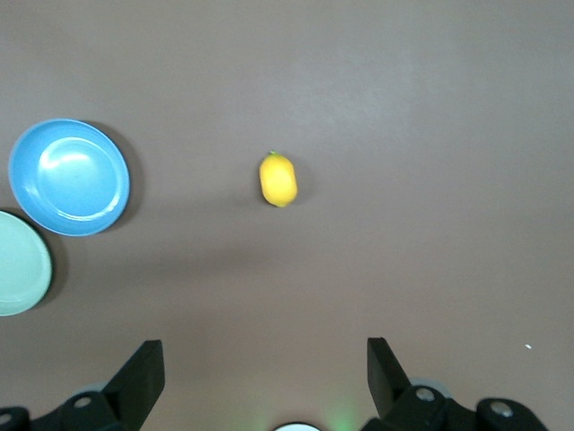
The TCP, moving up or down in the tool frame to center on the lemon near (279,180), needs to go 7 cm up.
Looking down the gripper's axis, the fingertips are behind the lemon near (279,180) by 40 cm.
